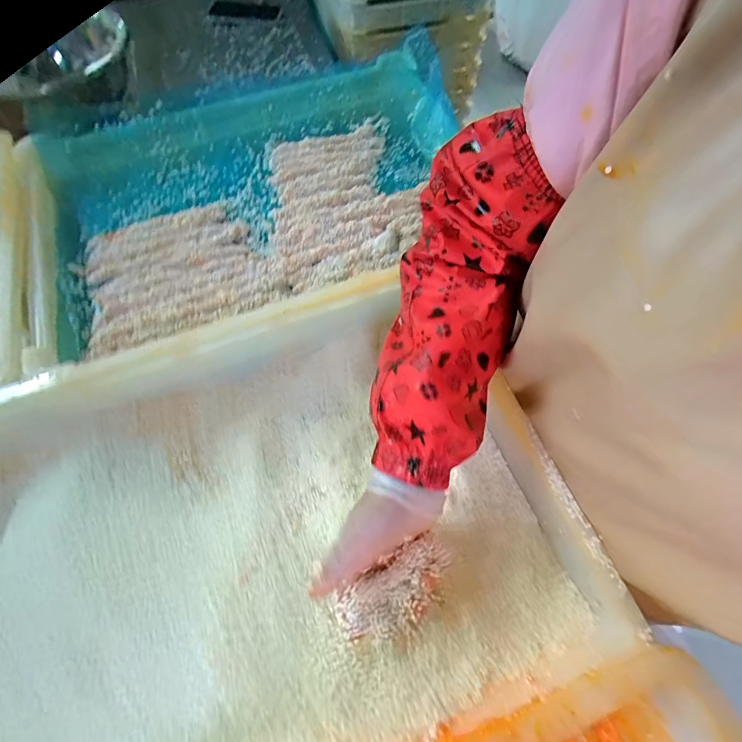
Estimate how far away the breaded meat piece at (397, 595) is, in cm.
32.3
